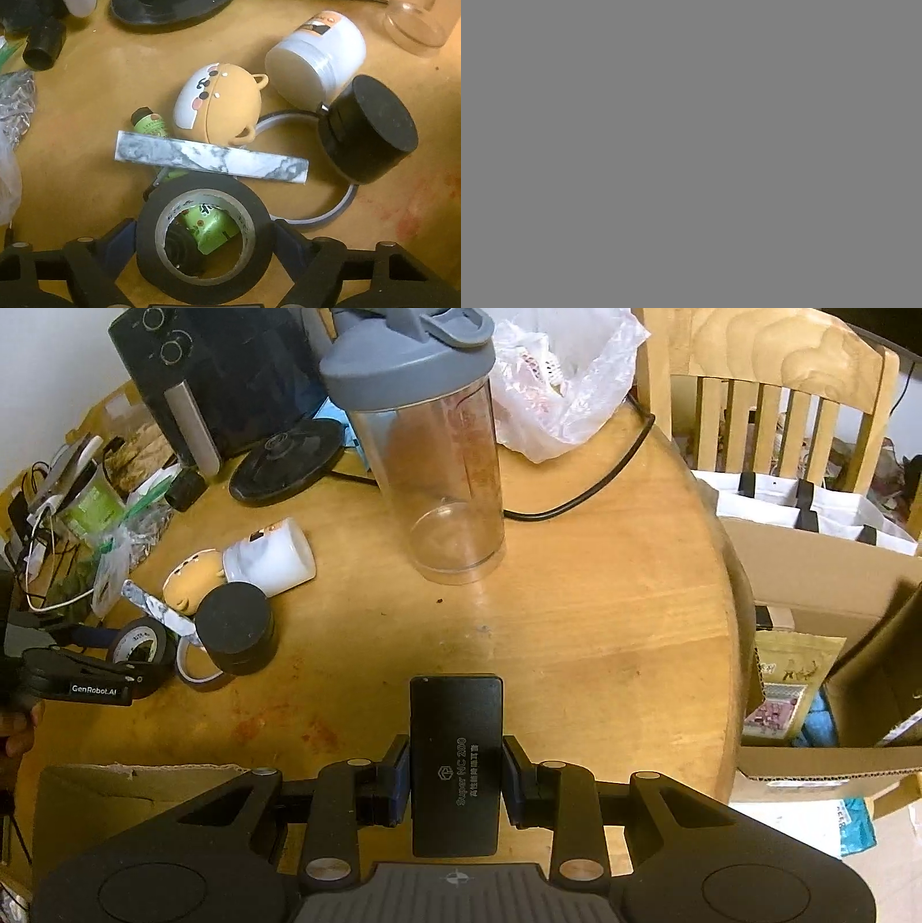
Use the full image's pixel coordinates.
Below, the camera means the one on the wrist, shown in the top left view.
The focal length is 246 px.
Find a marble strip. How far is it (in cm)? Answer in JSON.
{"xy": [208, 162], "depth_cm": 13.6}
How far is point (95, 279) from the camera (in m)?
0.066
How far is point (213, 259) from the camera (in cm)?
14.4
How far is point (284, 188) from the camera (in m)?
0.149
